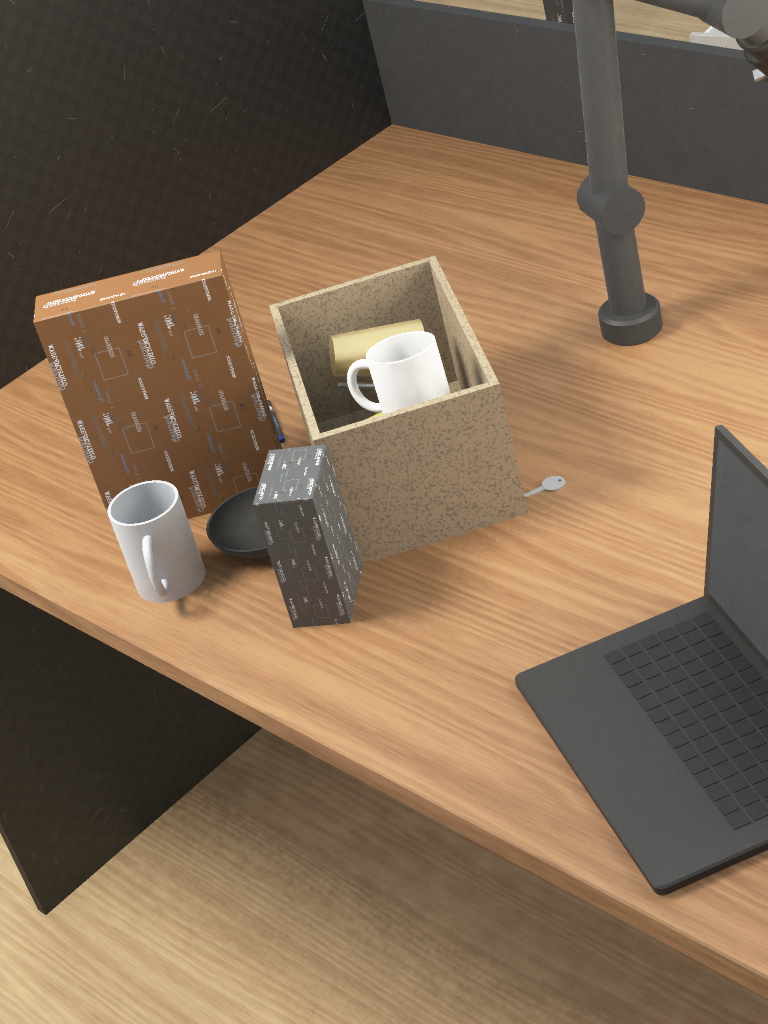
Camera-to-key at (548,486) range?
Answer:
around 207 centimeters
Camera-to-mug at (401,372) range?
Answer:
around 196 centimeters
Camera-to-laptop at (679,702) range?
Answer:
around 175 centimeters
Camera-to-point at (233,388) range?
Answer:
around 208 centimeters
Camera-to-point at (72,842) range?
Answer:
around 285 centimeters
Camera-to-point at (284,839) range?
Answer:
around 287 centimeters
